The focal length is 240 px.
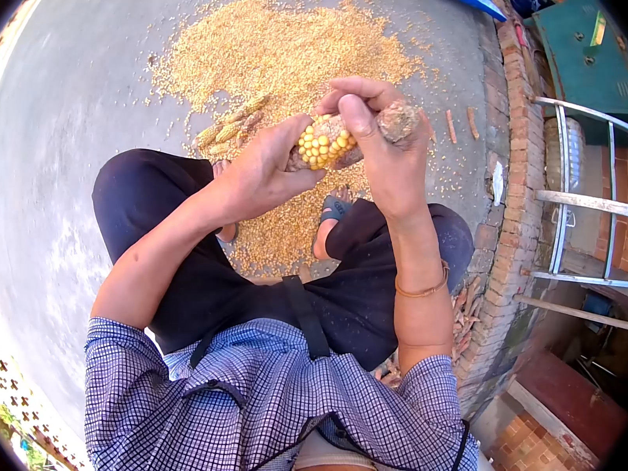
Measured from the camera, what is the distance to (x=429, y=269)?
0.24 metres

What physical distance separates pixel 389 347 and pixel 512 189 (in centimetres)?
96.0

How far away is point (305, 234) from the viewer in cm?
75.6

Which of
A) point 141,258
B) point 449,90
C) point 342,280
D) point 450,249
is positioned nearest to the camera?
point 141,258

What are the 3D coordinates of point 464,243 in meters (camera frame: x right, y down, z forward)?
(0.213, 0.012, 0.295)

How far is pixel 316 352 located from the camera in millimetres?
336

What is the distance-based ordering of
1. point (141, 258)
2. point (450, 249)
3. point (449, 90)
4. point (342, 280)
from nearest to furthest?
1. point (141, 258)
2. point (450, 249)
3. point (342, 280)
4. point (449, 90)

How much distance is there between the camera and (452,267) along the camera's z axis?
0.971 feet

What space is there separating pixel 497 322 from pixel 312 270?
945 mm

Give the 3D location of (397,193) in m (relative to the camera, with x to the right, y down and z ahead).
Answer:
(0.066, -0.033, 0.180)

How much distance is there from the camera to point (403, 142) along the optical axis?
171 mm

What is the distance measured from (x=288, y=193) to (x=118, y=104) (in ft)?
2.79

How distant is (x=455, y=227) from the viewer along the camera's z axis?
0.30m

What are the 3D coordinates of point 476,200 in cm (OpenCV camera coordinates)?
(67.2, -14.2, 82.8)

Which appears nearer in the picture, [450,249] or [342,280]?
[450,249]

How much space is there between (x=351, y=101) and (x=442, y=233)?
229 millimetres

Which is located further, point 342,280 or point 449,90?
point 449,90

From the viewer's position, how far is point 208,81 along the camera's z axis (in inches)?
23.23

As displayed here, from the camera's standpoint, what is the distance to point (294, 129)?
0.19m

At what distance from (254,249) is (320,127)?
596 millimetres

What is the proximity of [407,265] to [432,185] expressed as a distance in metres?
0.67

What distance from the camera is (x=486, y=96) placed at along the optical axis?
2.437 ft
